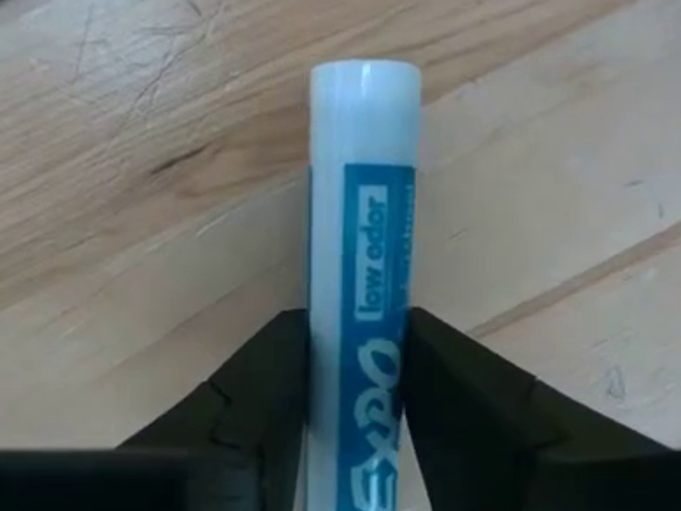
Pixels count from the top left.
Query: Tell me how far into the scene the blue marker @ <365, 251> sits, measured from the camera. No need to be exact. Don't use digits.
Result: Eight centimetres.
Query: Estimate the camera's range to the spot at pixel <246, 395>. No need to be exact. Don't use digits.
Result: Seven centimetres.
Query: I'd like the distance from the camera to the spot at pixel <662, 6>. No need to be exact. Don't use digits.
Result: Nine centimetres.
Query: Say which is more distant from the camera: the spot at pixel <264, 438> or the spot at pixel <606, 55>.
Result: The spot at pixel <606, 55>.
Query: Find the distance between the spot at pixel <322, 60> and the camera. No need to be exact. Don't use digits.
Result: Nine centimetres.
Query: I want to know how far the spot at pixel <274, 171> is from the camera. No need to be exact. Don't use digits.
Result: Nine centimetres.
